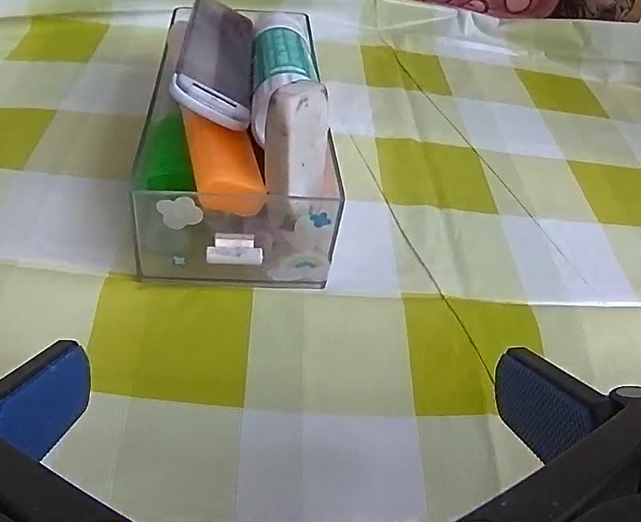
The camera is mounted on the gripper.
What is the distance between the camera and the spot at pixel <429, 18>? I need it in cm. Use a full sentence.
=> The camera is separated from the spot at pixel <429, 18> by 42.4 cm.
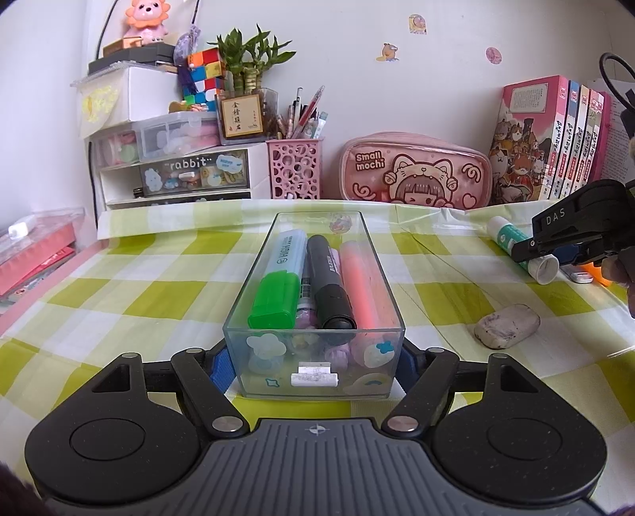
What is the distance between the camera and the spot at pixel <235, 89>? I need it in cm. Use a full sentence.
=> The camera is separated from the spot at pixel <235, 89> by 36.7 cm.
